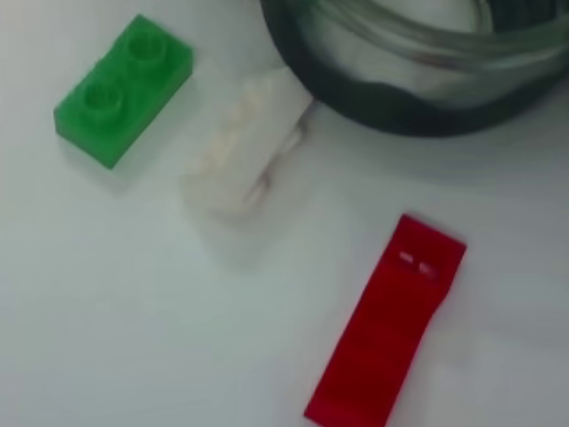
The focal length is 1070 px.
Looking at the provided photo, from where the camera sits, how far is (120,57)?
0.808 ft

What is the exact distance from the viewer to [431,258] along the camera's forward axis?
0.237m

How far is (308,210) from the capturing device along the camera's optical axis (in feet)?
0.802

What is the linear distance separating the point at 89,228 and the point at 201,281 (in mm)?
28

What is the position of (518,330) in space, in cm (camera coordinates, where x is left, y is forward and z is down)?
(-5.1, 23.9, 2.6)

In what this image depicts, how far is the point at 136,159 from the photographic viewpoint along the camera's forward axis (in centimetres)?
24.4

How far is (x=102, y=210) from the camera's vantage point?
23.9 centimetres

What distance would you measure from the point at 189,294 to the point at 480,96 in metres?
0.074

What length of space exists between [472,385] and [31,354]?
0.095 m

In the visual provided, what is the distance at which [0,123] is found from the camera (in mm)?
244

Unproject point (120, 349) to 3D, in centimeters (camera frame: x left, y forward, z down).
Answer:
(3.5, 22.7, 2.9)

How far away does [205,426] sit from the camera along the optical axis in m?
0.223

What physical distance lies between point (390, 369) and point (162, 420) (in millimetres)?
49

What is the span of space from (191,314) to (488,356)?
0.065 meters

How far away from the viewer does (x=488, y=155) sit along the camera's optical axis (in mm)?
255

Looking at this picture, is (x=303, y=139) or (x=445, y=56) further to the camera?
(x=303, y=139)

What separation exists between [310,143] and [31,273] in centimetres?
7.0

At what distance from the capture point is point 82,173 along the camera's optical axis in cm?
24.2

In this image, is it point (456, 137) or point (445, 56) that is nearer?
point (445, 56)

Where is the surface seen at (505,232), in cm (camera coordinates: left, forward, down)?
(-5.0, 24.8, 0.4)
